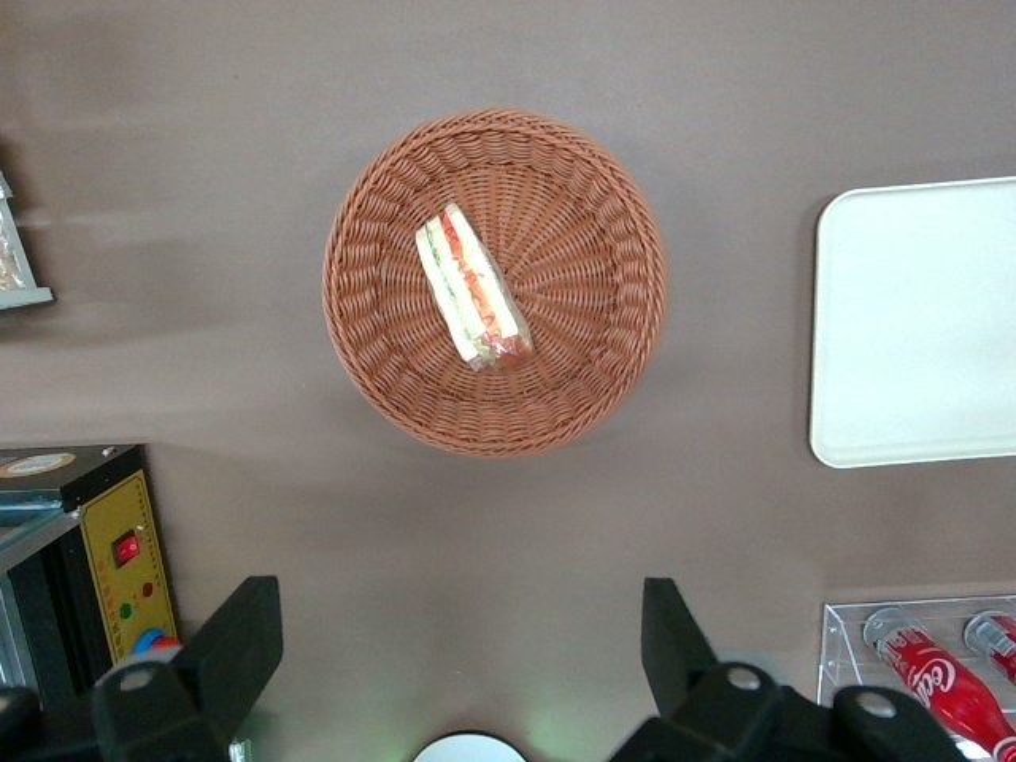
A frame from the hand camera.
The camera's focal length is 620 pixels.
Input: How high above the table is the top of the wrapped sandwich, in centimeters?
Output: 13.2
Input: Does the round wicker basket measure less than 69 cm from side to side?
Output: yes
